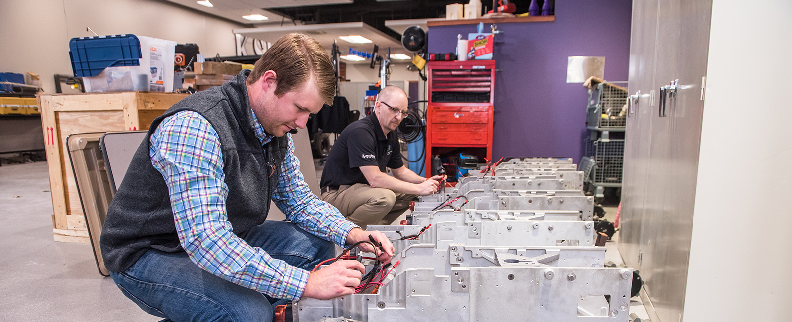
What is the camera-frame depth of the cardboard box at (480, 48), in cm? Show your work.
Edge pixels: (480, 32), (480, 59)
Real size across the line of sight ≈ 27.0 cm
Apparent size = 59 - 32 = 27 px
Focal length ≈ 420 px
Depth = focal length * real size / apparent size = 420 * 27.0 / 27 = 420.0 cm
